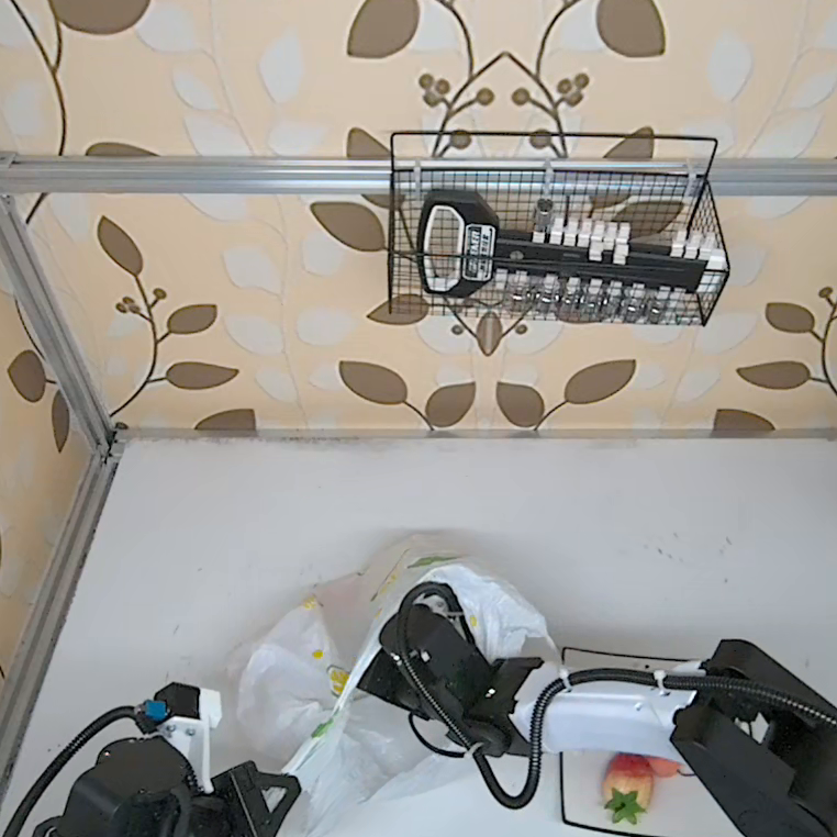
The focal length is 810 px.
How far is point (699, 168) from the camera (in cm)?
91.6
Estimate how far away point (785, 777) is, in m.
0.513
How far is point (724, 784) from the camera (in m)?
0.514
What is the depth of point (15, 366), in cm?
105.1
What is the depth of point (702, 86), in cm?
87.4
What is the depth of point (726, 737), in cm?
51.4
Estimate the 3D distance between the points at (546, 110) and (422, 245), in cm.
21.2
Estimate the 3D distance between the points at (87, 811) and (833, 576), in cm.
93.9
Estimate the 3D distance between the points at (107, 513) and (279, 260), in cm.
43.5
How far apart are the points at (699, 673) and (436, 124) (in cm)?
67.4
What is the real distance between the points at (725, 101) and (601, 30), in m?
0.163
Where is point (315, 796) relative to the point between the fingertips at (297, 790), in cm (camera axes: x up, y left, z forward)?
-2.0, -1.0, 4.3
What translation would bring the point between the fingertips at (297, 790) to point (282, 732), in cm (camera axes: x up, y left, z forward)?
2.6, 3.0, 9.3
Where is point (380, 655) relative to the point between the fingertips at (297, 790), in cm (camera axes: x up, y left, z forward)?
10.9, -6.9, 4.6
